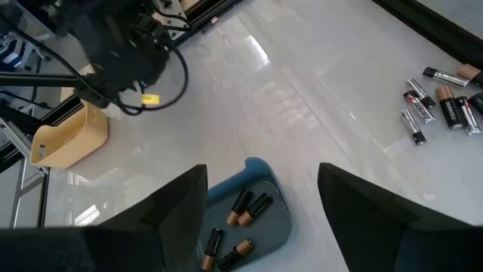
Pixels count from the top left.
Q: In the wrist camera's image, what's the vertical gap between the grey-blue tray at x=249, y=219 and the gripper's pointing direction?
A: Approximately 5.8 inches down.
Q: distance from camera to the grey-blue tray at x=249, y=219?
A: The camera is 12.0 inches from the grey-blue tray at x=249, y=219.
